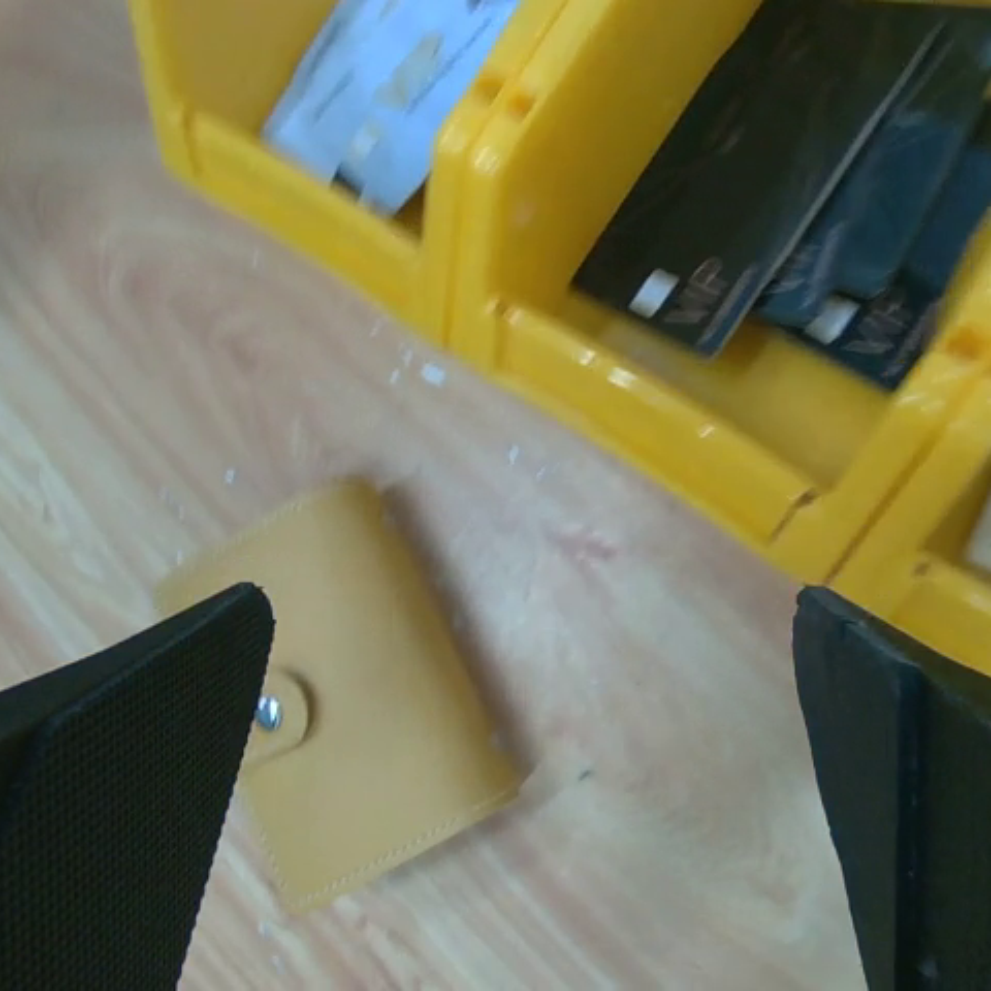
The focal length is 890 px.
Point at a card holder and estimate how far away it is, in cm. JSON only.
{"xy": [376, 773], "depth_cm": 24.0}
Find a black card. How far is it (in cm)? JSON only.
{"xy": [729, 195], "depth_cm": 25.2}
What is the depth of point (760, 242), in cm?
24.6
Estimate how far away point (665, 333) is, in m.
0.249
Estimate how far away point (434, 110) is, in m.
0.269
